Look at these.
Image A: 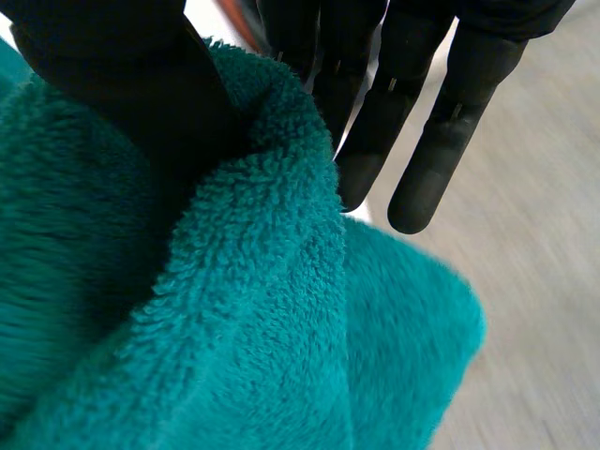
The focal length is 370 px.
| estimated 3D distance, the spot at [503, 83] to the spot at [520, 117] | 3.6 in |
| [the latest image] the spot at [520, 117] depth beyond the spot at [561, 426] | 8.1 in |
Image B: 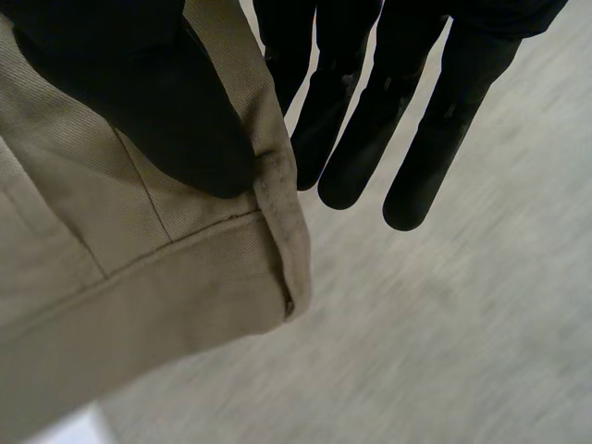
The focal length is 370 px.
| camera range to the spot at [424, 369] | 21.3 in |
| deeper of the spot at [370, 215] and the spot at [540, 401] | the spot at [370, 215] |
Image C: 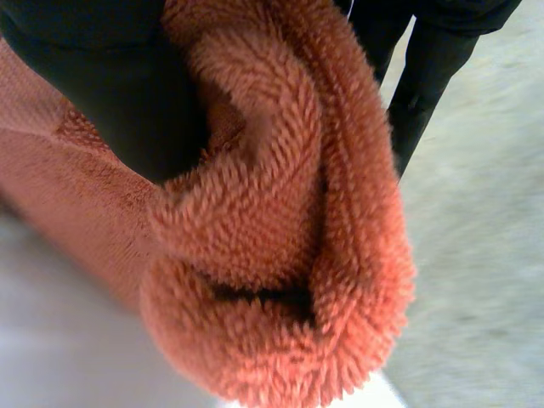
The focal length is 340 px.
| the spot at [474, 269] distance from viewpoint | 19.1 in |
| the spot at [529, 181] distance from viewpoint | 18.9 in |
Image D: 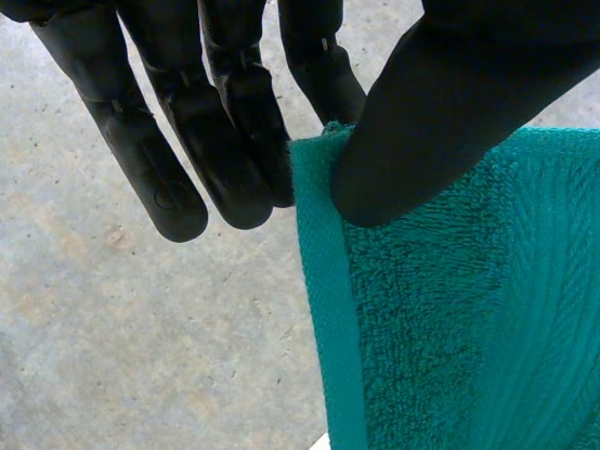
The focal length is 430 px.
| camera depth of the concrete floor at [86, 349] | 22.2 in |
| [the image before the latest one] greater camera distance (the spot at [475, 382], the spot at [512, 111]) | the spot at [512, 111] |
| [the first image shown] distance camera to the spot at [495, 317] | 22.5 in |
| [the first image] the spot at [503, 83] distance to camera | 28.8 in |
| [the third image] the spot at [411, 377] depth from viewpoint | 19.1 in |
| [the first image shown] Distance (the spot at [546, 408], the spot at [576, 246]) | 9.5 in |
